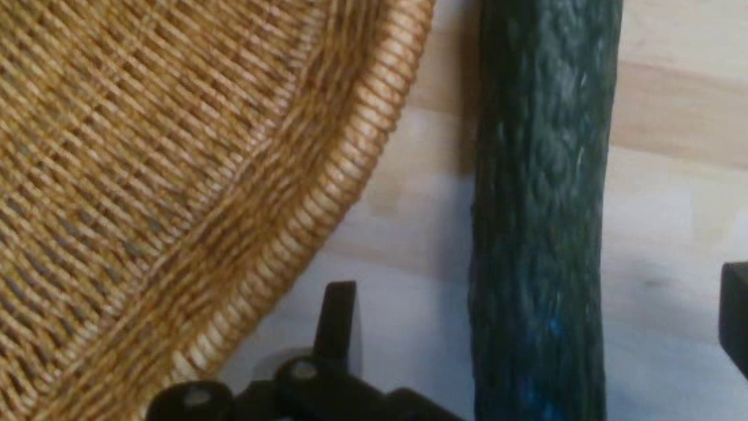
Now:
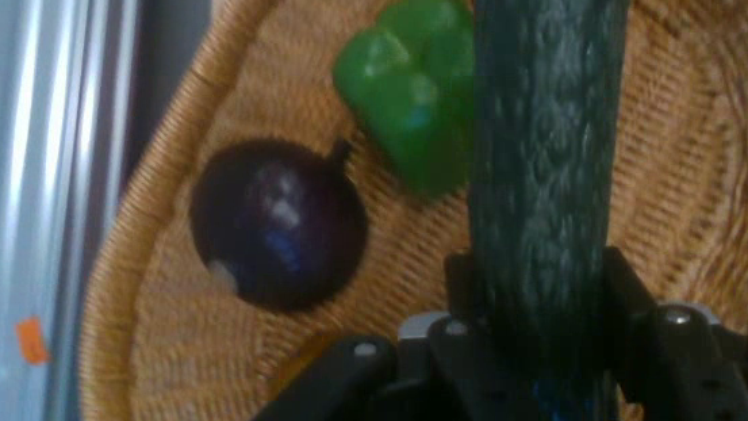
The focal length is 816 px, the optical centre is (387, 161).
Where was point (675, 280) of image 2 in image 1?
[206, 178]
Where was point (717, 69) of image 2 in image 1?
out of view
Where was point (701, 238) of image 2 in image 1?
[250, 128]
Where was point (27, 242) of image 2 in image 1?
out of view
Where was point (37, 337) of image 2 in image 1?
out of view
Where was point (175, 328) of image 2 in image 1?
out of view
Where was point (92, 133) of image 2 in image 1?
out of view
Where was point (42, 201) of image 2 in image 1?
out of view
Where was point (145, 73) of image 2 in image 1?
out of view
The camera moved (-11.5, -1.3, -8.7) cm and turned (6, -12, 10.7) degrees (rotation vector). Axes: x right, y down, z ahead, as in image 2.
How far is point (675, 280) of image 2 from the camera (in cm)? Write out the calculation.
In image 1: (206, 178)
Lens distortion: small
Corrected for the turn = (206, 178) rotated by (-6, 12, -10.7) degrees = (392, 280)
Disparity in x = 392 - 675 = -283 px
Pixels from centre = 392 - 387 = 5 px
Depth = (focal length · move right - pixels from centre · move ahead) / disparity = (816 · (-11.5) - 5 · (-8.7)) / (-283) = (-9384 - (-43.5)) / (-283) = -9340.5 / (-283) = 33.0 cm
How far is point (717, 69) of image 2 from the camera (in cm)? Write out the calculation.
In image 1: out of view, so can't triangulate
Depth ≈ 33.6 cm
